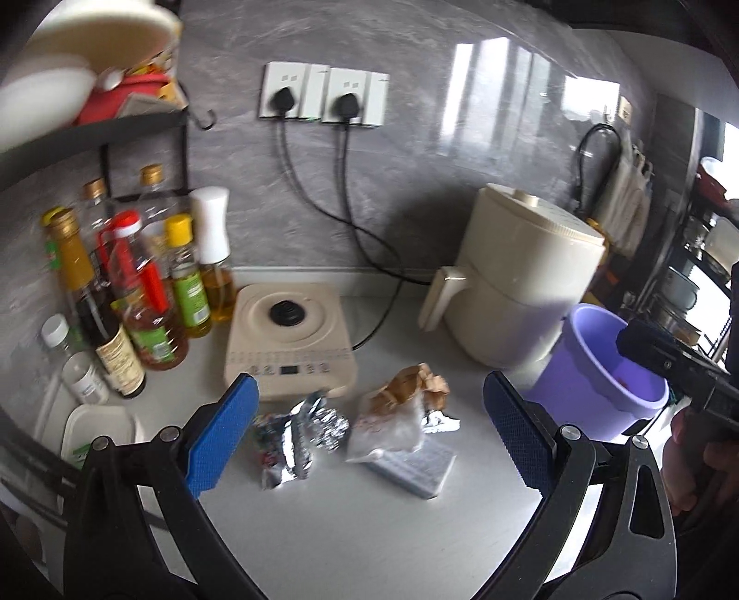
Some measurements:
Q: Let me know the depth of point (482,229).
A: about 39 cm
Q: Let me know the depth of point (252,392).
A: about 10 cm
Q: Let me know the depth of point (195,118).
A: about 29 cm
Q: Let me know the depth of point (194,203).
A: about 31 cm
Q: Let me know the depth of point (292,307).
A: about 41 cm
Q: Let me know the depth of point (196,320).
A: about 36 cm
